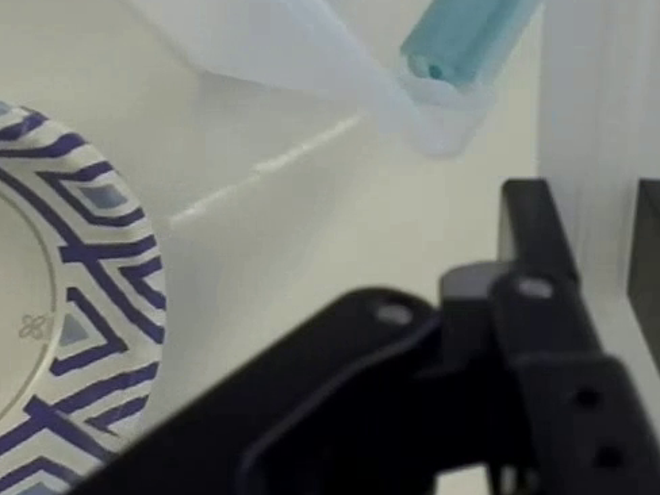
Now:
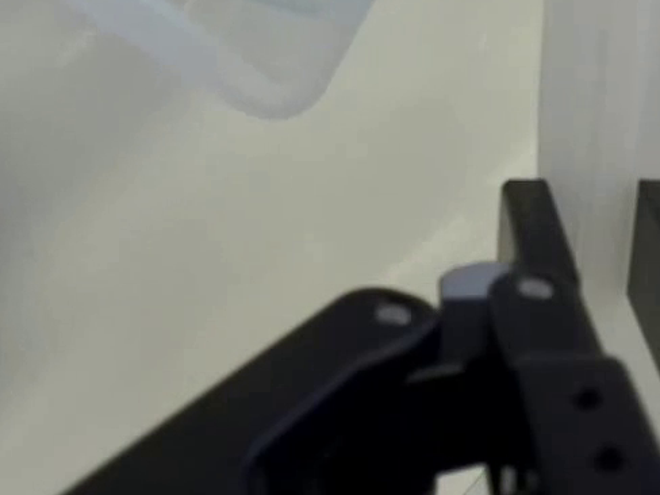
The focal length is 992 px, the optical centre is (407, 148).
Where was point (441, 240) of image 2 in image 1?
hidden
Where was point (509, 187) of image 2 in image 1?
on the gripper
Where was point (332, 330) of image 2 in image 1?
on the gripper
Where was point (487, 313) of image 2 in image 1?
on the gripper
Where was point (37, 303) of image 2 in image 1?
[212, 341]
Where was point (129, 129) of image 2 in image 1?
[285, 222]
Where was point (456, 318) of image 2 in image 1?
on the gripper
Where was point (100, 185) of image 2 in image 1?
[263, 260]
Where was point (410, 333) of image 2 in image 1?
on the gripper
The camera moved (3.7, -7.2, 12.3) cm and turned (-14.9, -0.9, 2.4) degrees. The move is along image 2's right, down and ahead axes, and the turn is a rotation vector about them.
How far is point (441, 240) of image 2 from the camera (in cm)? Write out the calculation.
In image 1: hidden, so can't triangulate
Depth by eye ≈ 40.3 cm
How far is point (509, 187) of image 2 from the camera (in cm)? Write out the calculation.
In image 1: it moves with the camera, so can't triangulate
Depth by eye ≈ 16.4 cm
